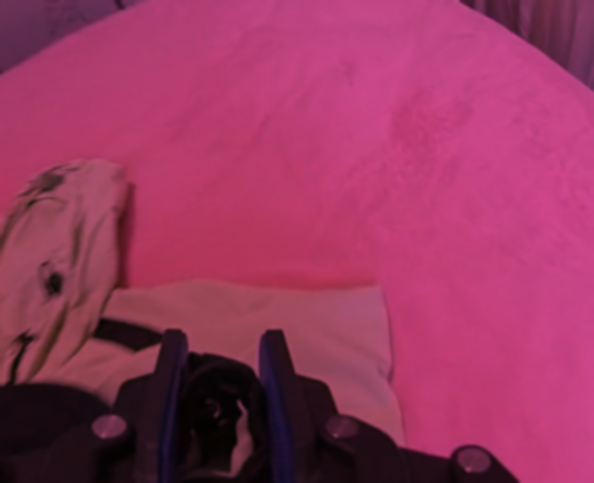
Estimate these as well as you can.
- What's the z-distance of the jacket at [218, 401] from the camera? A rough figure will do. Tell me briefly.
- About 111 mm from the camera.
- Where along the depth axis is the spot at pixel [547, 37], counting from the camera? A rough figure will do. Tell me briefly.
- The camera is 904 mm from the spot at pixel [547, 37].
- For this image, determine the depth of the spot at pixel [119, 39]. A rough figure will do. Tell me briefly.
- Close to 910 mm.
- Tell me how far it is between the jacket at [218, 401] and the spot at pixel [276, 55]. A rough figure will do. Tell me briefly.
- Straight line: 591 mm.
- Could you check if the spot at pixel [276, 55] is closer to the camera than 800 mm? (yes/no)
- Yes.
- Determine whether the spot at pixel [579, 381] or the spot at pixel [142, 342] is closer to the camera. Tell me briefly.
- That would be the spot at pixel [579, 381].
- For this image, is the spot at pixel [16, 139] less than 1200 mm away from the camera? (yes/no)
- Yes.
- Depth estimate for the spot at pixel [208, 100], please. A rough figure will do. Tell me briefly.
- About 574 mm from the camera.
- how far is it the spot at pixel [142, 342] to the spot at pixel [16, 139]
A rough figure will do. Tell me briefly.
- 630 mm or so.
